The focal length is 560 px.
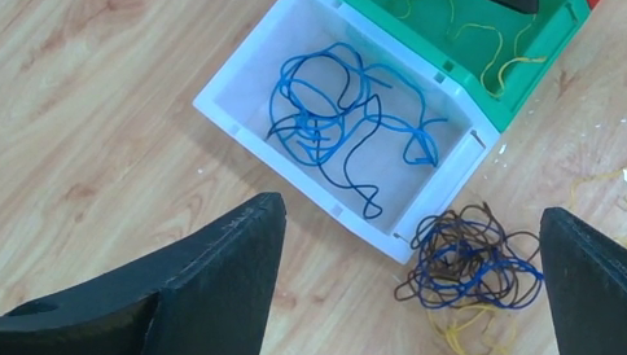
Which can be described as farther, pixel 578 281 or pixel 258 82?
pixel 258 82

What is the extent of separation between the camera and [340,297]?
1.448 feet

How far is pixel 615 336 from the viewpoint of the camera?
86mm

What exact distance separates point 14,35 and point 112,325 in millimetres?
516

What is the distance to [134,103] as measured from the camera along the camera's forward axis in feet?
1.607

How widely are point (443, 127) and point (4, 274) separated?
0.366m

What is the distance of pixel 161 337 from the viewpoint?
86 millimetres

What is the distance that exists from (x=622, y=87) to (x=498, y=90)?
0.385ft

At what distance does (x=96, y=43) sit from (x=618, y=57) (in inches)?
17.18

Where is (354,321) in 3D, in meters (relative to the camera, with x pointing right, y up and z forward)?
(0.033, -0.110, 0.437)

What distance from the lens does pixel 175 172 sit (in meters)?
0.477

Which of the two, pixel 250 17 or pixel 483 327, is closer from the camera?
pixel 483 327

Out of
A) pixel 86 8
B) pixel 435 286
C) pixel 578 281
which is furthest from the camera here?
pixel 86 8

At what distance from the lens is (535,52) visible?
0.390m

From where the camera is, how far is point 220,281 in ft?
0.356

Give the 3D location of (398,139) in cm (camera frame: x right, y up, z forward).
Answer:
(6.8, 3.0, 44.0)

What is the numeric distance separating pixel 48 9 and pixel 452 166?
0.371 m

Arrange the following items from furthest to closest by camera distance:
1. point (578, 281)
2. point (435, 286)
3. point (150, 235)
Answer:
point (150, 235), point (435, 286), point (578, 281)

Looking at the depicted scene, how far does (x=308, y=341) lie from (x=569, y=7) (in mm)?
322

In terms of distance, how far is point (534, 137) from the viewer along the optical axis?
42.4cm

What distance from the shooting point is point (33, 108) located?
505 millimetres

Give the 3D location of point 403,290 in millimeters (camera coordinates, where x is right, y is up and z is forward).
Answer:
(71, -87, 433)

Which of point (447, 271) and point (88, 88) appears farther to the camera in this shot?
point (88, 88)
